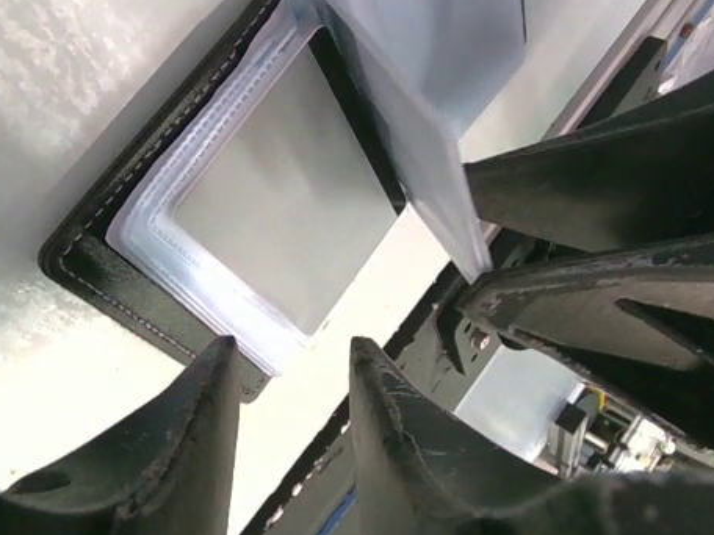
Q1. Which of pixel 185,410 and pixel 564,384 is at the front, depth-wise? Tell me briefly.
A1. Depth-wise, of pixel 185,410 and pixel 564,384, the nearer is pixel 185,410.

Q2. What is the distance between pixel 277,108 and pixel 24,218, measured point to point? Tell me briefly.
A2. Between pixel 277,108 and pixel 24,218, the distance is 6.2 cm.

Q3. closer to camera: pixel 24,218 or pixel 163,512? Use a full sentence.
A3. Of pixel 24,218 and pixel 163,512, the lower depth value goes to pixel 163,512.

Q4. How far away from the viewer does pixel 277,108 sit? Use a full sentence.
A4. Relative to the camera, pixel 277,108 sits at a depth of 15.5 cm.

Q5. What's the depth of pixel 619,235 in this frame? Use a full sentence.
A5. The distance between the camera and pixel 619,235 comes out to 22.2 cm.

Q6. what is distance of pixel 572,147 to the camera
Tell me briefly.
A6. The image puts pixel 572,147 at a depth of 19.8 cm.

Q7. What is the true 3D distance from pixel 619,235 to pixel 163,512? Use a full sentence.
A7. The segment joining pixel 619,235 and pixel 163,512 has a length of 19.1 cm.

